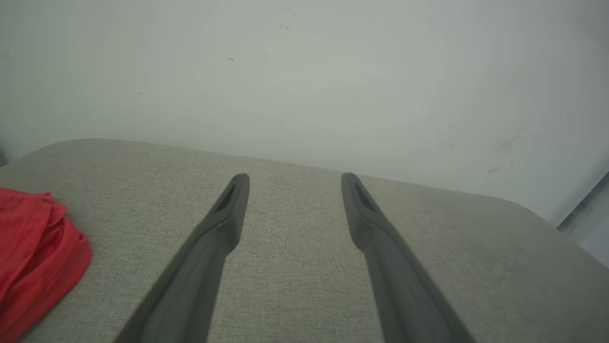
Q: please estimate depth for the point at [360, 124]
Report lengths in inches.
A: Roughly 24.8 inches
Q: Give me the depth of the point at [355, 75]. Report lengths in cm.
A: Roughly 57.0 centimeters
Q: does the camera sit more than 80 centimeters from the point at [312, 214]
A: No
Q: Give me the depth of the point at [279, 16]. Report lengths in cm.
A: Roughly 50.0 centimeters
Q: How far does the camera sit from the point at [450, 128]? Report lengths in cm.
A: Roughly 66.0 centimeters
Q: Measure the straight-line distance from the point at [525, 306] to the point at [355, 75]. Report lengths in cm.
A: Roughly 52.1 centimeters
